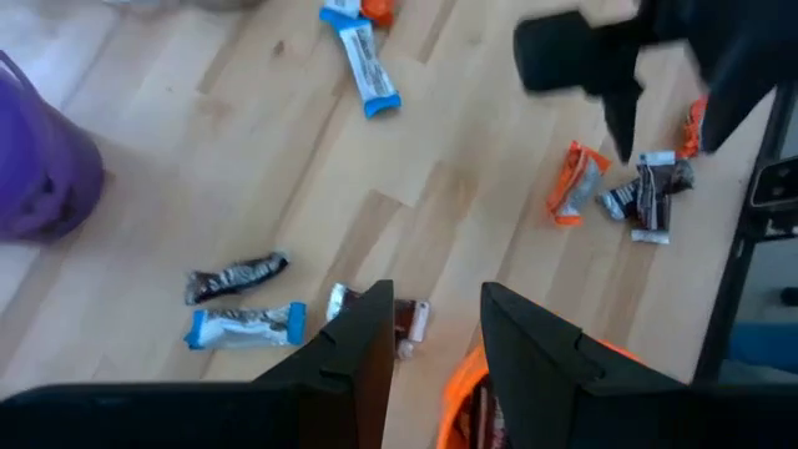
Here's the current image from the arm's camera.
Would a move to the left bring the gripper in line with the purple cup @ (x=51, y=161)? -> Yes
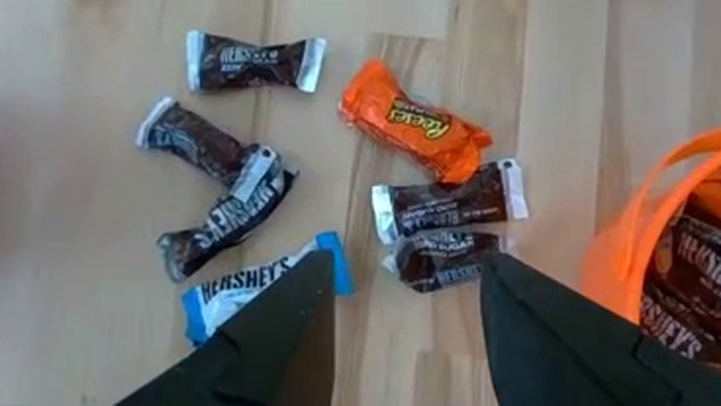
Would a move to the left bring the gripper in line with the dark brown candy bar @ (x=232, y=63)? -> Yes
